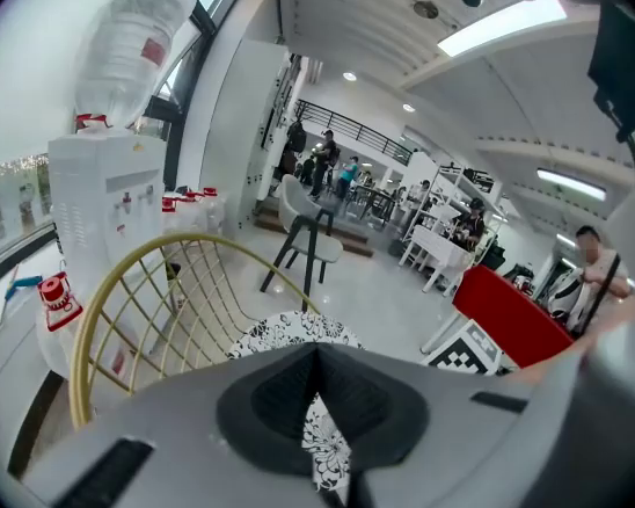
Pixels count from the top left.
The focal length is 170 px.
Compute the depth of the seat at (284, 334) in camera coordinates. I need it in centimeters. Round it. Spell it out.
Forty-three centimetres.

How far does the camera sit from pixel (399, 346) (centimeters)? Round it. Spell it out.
One hundred eighteen centimetres.

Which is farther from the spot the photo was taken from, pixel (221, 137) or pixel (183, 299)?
Pixel (221, 137).

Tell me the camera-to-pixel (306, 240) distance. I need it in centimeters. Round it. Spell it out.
One hundred eighteen centimetres.

